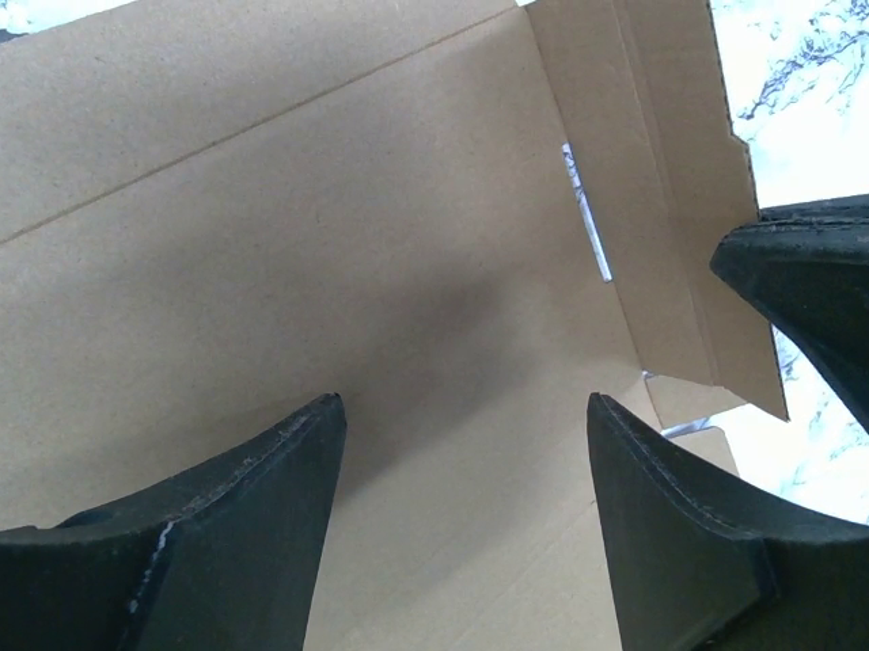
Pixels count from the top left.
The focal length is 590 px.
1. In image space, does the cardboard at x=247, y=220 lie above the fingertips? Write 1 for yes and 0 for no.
1.
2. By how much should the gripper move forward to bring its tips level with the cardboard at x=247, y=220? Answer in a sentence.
Ignoring sideways offset, the cardboard at x=247, y=220 is ahead of the fingertips along the gripper's pointing direction by 2.5 cm.
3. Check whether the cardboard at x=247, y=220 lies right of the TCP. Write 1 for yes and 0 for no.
0
